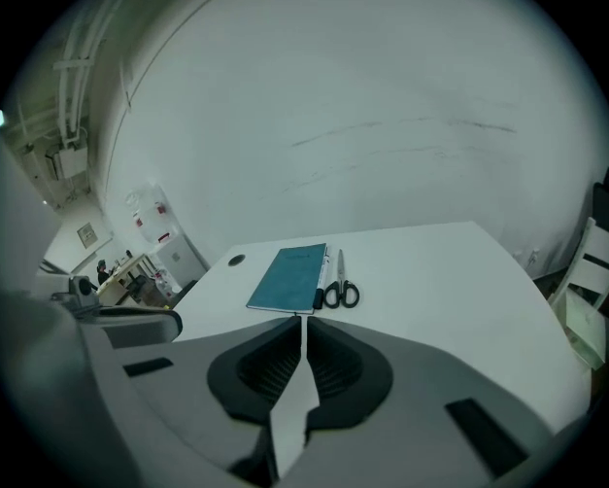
Q1. Distance of the surface at (247, 131) from the lens? Measure in cm.
A1. Approximately 51.8 cm.

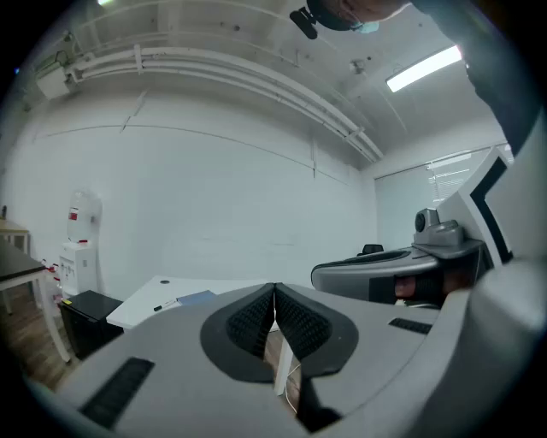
Q2. Distance of the surface at (190, 237) from the lens? Measure in cm.
A2. Approximately 104.4 cm.

